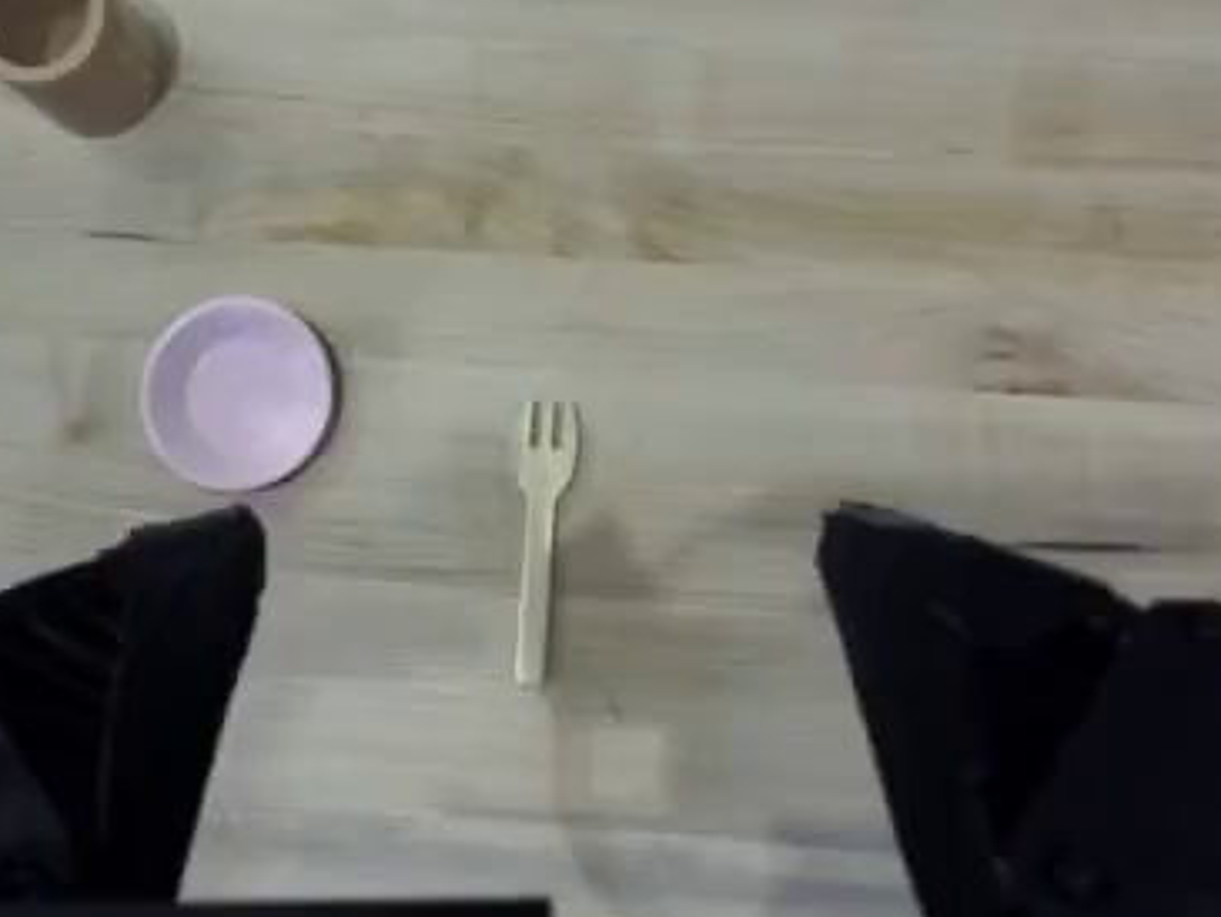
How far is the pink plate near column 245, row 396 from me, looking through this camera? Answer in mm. 501 mm
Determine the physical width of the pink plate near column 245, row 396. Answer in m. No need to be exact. 0.08 m
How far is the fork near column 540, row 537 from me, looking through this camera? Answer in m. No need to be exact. 0.49 m
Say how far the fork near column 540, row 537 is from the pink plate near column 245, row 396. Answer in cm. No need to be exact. 13 cm
